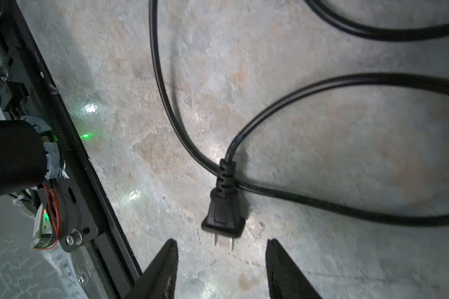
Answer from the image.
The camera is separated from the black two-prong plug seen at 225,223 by 12cm.
